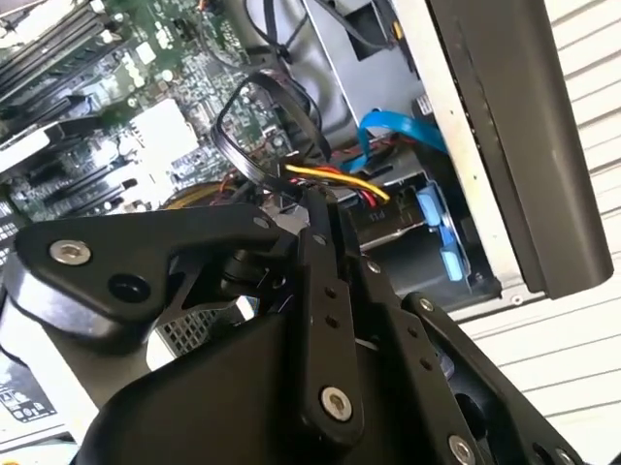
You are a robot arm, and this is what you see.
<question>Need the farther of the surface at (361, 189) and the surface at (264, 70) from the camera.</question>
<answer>the surface at (264, 70)</answer>
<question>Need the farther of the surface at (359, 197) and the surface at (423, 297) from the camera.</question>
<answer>the surface at (359, 197)</answer>
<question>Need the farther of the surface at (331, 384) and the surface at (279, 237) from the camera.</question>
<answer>the surface at (279, 237)</answer>
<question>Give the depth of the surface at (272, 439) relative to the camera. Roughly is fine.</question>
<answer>0.06 meters</answer>
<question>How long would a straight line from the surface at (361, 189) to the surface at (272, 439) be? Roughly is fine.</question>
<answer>0.14 meters</answer>
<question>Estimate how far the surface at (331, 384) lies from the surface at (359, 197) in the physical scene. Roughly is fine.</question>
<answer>0.13 meters</answer>
